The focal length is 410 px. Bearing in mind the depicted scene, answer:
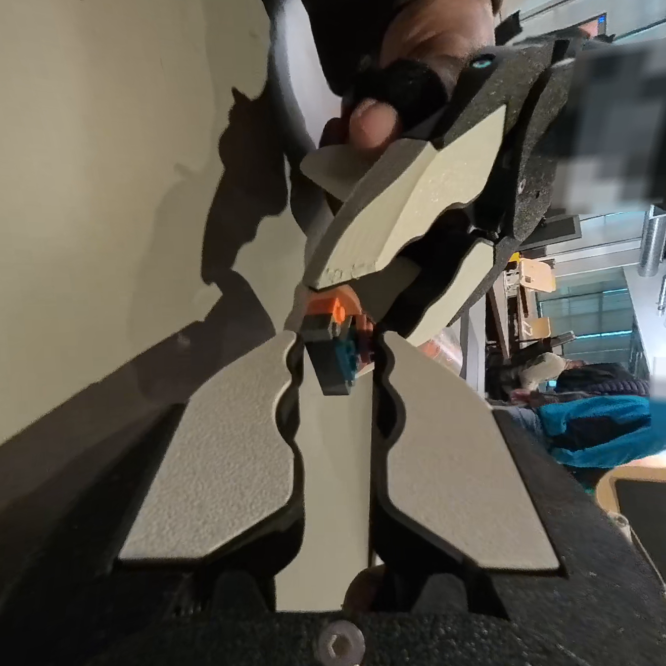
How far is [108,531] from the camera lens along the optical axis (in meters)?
0.065

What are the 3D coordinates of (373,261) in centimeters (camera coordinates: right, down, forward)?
(1.3, -2.1, 12.7)

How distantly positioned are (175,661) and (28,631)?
2.3cm

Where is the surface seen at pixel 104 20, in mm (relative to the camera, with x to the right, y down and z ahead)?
(-69, -94, 134)

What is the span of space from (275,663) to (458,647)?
22 mm

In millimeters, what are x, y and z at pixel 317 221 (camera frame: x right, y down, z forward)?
(-8, -62, 240)

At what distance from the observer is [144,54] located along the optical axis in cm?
14.6

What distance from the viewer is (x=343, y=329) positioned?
0.132 metres

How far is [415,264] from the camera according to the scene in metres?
0.191

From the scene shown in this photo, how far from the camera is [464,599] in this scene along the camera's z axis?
5.5 cm

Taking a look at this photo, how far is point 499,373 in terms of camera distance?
3.854m

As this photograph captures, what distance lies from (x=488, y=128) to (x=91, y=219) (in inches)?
5.08

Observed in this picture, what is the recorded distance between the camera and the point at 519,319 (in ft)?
16.069

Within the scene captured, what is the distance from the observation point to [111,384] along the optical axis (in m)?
0.116

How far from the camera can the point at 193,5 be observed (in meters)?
0.171
